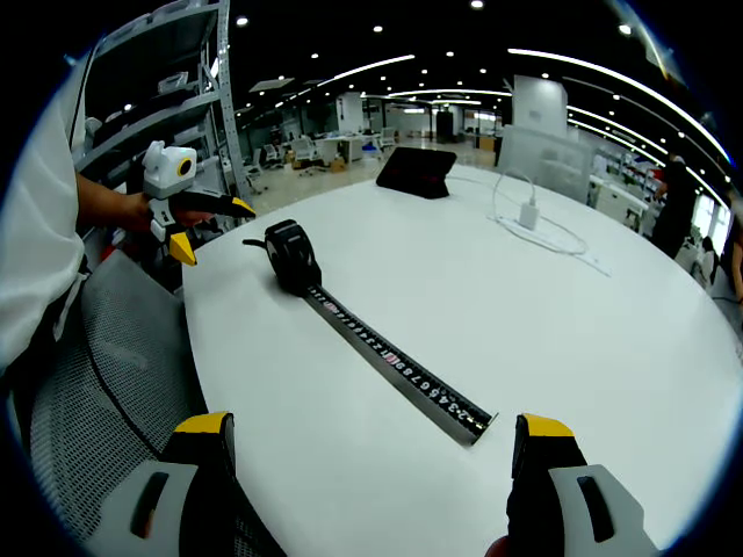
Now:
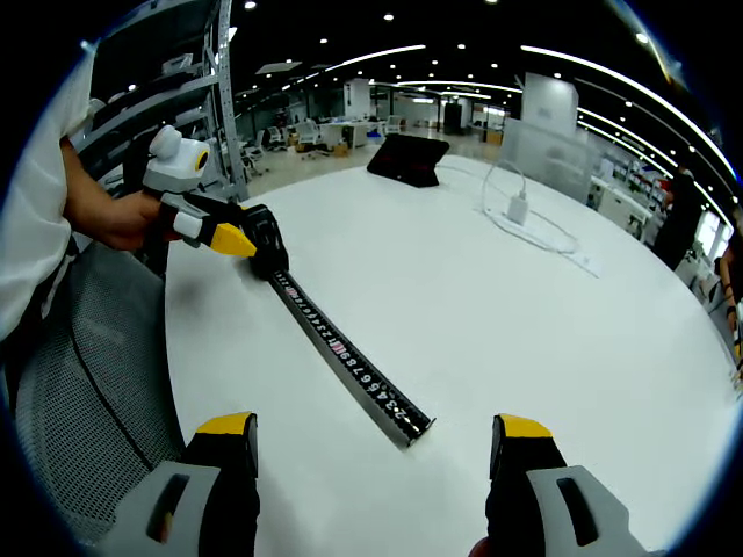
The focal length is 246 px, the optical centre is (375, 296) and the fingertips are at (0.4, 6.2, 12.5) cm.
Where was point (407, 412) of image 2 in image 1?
[469, 412]
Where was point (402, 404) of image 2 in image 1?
[463, 405]
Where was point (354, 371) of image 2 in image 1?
[412, 380]
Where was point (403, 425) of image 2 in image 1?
[467, 424]
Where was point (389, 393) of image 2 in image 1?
[449, 397]
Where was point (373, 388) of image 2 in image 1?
[433, 393]
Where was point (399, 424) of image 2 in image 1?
[464, 423]
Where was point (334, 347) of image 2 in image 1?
[388, 358]
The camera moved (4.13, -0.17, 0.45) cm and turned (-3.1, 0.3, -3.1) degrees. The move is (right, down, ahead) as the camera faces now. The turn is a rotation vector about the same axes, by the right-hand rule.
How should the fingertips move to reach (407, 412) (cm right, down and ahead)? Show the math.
Match in image 1: (469, 412)
Lens distortion: too large to triangulate
Depth ~ 16.1 cm
Right of the camera ~ 2.3 cm
Down from the camera ~ 8.3 cm
Offset = (right, down, depth) - fingertips = (2.3, 8.3, 16.1) - (0.4, 6.2, 12.5) = (1.9, 2.1, 3.6) cm
Between the fingers? no
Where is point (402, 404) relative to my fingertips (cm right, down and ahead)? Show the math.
Match in image 1: (463, 405)
Lens distortion: too large to triangulate
Depth ~ 16.6 cm
Right of the camera ~ 2.0 cm
Down from the camera ~ 7.9 cm
Offset = (right, down, depth) - fingertips = (2.0, 7.9, 16.6) - (0.4, 6.2, 12.5) = (1.6, 1.7, 4.1) cm
Between the fingers? no
